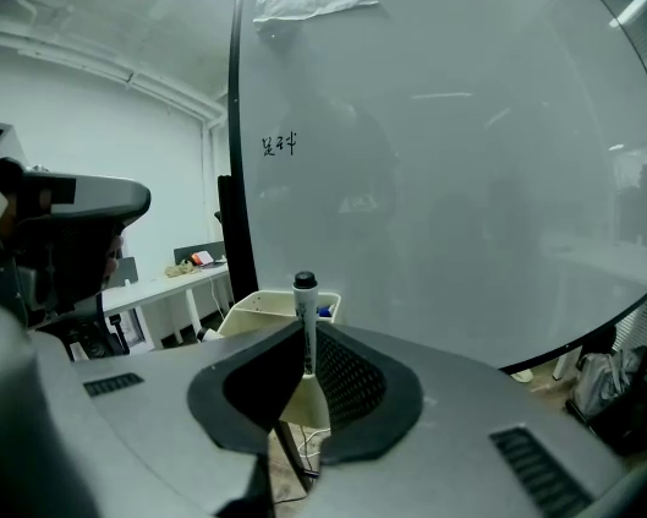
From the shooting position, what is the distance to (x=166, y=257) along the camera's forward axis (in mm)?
1657

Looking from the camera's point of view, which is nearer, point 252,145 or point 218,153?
point 252,145

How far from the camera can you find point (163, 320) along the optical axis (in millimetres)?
1570

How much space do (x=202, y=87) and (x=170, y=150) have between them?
104.9cm

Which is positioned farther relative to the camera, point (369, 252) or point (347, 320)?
point (347, 320)

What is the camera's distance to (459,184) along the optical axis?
0.164 m

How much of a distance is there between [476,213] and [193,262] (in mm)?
2348

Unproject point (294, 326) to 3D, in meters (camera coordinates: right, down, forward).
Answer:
(-0.016, 0.039, 0.103)

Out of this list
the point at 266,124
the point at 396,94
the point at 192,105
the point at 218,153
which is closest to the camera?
the point at 396,94

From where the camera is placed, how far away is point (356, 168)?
0.184 m

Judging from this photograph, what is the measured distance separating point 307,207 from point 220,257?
2414 mm

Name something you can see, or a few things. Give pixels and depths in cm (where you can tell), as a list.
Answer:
- tray (248, 316): 19.9 cm
- whiteboard marker (306, 316)

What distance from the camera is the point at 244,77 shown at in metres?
0.180

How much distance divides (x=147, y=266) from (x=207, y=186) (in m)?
1.296

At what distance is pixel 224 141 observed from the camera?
2081 mm

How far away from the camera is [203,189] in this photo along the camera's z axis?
81.99 inches

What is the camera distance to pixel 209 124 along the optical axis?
1924mm

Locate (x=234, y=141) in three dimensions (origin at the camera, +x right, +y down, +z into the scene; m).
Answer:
(-0.124, -0.161, 0.207)
